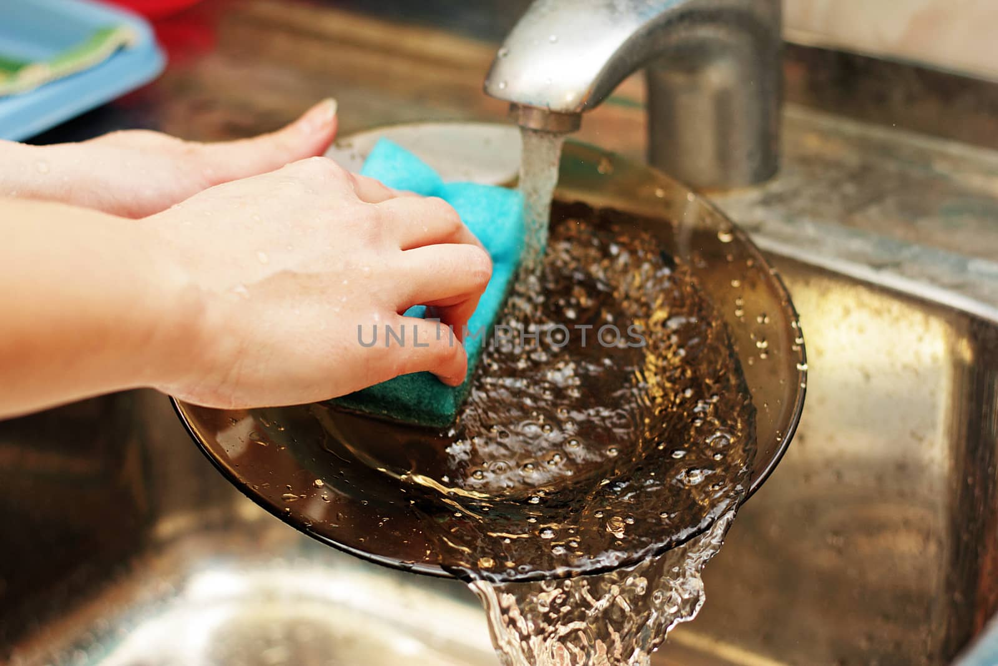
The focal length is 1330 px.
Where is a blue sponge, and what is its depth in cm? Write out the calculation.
Pixel: (505, 254)
Opposite edges: (423, 424), (461, 183)
Size in pixels = sqrt((461 - 423)**2 + (424 - 183)**2) = 244 px
True size ~ 8.5 cm
Distance from the camera = focal length * true size / size in pixels = 1330 * 8.5 / 244 = 46.3 cm
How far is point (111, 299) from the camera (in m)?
0.338
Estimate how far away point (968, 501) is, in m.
0.495
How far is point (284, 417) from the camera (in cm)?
41.3
